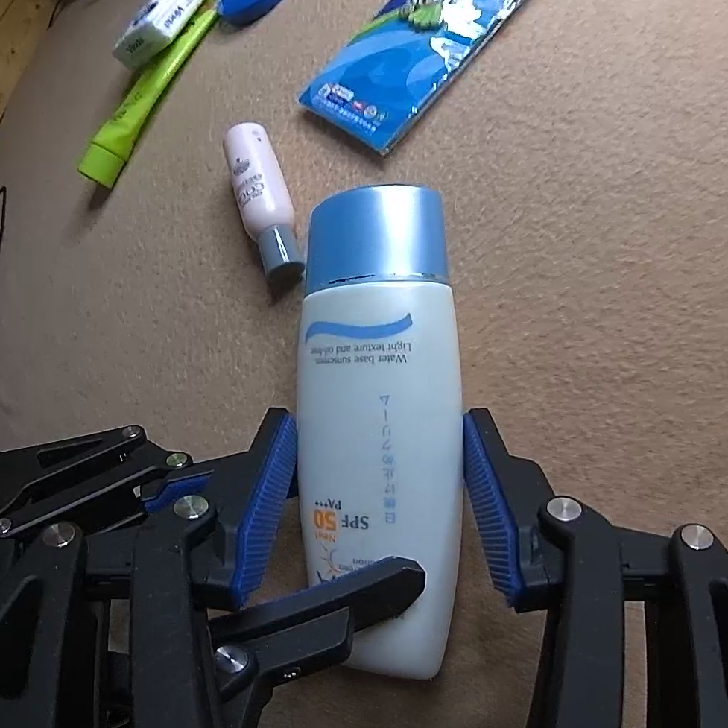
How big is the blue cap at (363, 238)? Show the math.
Actual span ≈ 3.9 cm
Edges: (307, 243), (443, 231)
Span in pixels = √((443 - 307)² + (243 - 231)²) = 137 px
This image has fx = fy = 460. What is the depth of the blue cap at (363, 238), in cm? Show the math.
Distance from the camera = focal length × actual span / span in pixels = 460 × 3.9 / 137 = 13.1 cm
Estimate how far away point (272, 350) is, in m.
0.17
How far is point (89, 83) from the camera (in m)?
0.33
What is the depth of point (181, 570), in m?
0.06
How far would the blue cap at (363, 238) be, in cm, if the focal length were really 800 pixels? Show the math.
Distance from the camera = focal length × actual span / span in pixels = 800 × 3.9 / 137 = 22.8 cm
